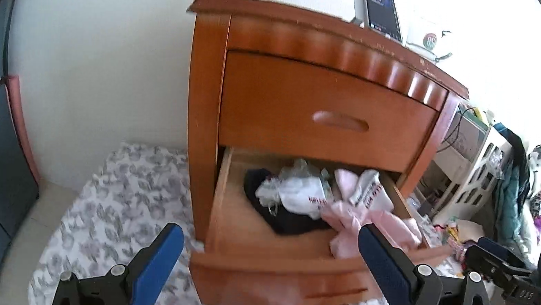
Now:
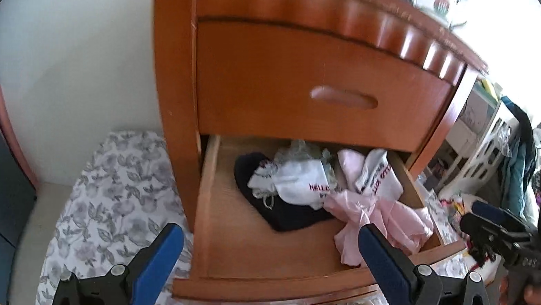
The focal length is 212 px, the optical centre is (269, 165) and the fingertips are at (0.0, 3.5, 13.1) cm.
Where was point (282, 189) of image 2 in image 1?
[285, 198]
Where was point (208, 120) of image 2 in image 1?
[227, 133]
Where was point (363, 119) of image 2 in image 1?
[357, 141]
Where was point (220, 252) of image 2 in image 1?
[229, 246]
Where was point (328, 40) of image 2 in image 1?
[328, 74]
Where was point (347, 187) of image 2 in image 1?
[342, 200]
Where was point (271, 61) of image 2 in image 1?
[283, 88]
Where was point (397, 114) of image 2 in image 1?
[386, 137]
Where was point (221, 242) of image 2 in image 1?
[230, 239]
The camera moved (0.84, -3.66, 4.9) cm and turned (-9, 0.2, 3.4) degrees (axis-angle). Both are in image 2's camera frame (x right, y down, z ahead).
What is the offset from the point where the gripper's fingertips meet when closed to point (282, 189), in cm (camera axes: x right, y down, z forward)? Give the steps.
In image 1: (285, 198)
Lens distortion: small
Corrected for the turn = (285, 198) rotated by (9, -0.2, -3.4) degrees = (285, 163)
Parallax in y = 163 − 189 = -26 px
Pixels from centre = 163 − 165 = -2 px
Depth = (focal length × move down − pixels from centre × move ahead) ÷ parallax = (212 × (-3.66) − (-2) × 4.9) ÷ (-26) = (-775.92 − (-9.8)) ÷ (-26) = -766.12 ÷ (-26) = 29.5 cm
Right of the camera = (x − centre x) × depth ÷ focal length = (282 − 269) × 29.5 ÷ 212 = 1.8 cm
Down from the camera = (y − centre y) × depth ÷ focal length = (189 − 165) × 29.5 ÷ 212 = 3.3 cm
From the fingertips = (right, down, depth) − fingertips = (1.8, 3.3, 29.5) − (0.0, 3.5, 13.1) = (1.8, -0.2, 16.4) cm
Is that point where the fingertips would close? no
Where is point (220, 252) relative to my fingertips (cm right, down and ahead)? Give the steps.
In image 1: (229, 246)
Lens distortion: small
Corrected for the turn = (229, 246) rotated by (9, -0.2, -3.4) degrees = (234, 212)
Parallax in y = 212 − 252 = -40 px
Pixels from centre = 212 − 165 = 47 px
Depth = (focal length × move down − pixels from centre × move ahead) ÷ parallax = (212 × (-3.66) − 47 × 4.9) ÷ (-40) = (-775.92 − 230.3) ÷ (-40) = -1006.22 ÷ (-40) = 25.2 cm
Right of the camera ≈ -6.4 cm
Down from the camera ≈ 11.2 cm
From the fingertips = (right, down, depth) − fingertips = (-6.4, 11.2, 25.2) − (0.0, 3.5, 13.1) = (-6.4, 7.7, 12.1) cm
Is that point where the fingertips would close? no
